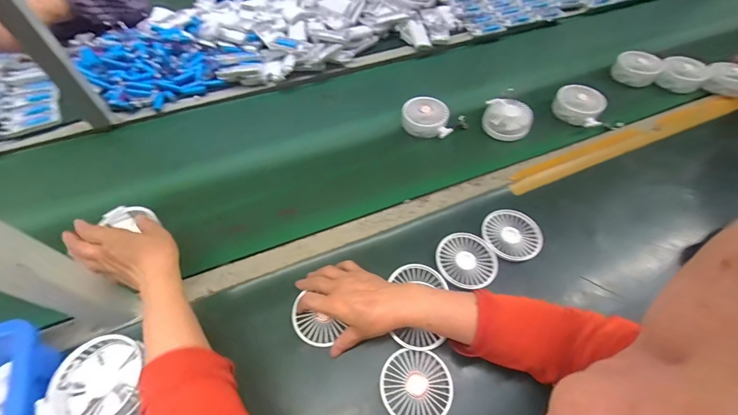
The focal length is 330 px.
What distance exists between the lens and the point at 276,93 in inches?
28.30

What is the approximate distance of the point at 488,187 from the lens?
0.589m

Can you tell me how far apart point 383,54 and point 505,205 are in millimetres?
490

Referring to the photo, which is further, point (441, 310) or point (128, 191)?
point (128, 191)

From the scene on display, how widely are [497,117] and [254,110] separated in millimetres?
501

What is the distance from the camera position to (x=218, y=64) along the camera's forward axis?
0.713 meters

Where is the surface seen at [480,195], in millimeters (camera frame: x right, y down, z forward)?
(196, -22, 575)

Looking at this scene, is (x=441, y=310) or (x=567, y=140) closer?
(x=441, y=310)

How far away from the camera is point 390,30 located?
31.85 inches

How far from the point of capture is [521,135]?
65.3 cm

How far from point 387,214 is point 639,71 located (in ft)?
2.250

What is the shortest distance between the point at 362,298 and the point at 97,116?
636 millimetres

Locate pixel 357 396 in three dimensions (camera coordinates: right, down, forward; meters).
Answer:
(-0.015, 0.240, 0.417)

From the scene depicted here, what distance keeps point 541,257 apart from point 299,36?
69.1 cm

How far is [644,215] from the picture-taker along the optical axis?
559 millimetres

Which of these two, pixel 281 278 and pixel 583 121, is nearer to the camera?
pixel 281 278

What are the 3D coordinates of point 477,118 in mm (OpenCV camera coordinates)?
(223, -182, 673)

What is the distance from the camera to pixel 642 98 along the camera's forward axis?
2.434ft

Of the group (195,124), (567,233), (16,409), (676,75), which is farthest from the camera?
(676,75)

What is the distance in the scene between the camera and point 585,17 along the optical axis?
3.349ft

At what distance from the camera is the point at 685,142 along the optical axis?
66.4cm

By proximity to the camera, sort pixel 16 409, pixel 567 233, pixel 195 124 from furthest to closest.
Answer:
pixel 195 124 → pixel 567 233 → pixel 16 409

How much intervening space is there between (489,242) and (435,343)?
18.0 centimetres
